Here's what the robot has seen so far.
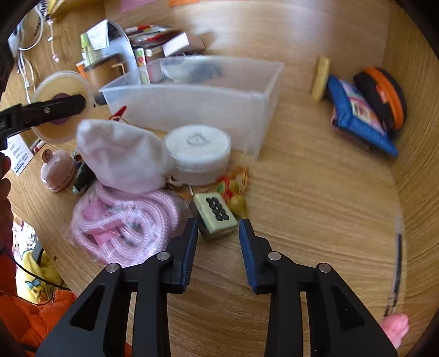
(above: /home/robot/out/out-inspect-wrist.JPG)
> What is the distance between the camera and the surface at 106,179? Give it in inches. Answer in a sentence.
The distance between the lens and the surface at 106,179 is 4.4 inches.
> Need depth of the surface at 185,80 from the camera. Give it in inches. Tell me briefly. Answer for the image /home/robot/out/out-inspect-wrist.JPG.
The depth of the surface at 185,80 is 12.1 inches.
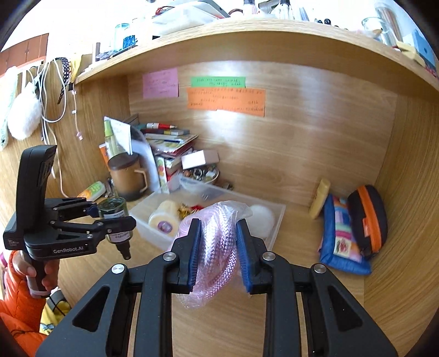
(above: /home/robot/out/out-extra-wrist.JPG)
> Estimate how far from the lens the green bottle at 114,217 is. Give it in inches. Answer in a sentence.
The distance from the camera to the green bottle at 114,217 is 7.0 inches.
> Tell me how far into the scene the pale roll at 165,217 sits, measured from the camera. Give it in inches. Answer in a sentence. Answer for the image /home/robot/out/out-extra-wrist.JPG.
The picture puts the pale roll at 165,217 at a depth of 11.6 inches.
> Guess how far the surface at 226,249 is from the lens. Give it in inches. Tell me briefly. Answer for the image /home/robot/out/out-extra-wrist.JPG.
The depth of the surface at 226,249 is 4.1 inches.
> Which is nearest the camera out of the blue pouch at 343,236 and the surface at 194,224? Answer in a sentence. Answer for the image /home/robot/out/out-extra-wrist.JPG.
Between the blue pouch at 343,236 and the surface at 194,224, the one more in the foreground is the surface at 194,224.
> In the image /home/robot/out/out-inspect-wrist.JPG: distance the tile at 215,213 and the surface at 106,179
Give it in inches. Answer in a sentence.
The tile at 215,213 and the surface at 106,179 sit about 3.5 inches from each other.
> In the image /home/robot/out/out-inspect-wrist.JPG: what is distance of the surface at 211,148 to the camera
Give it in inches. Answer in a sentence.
Measured from the camera, the surface at 211,148 is 5.9 inches away.
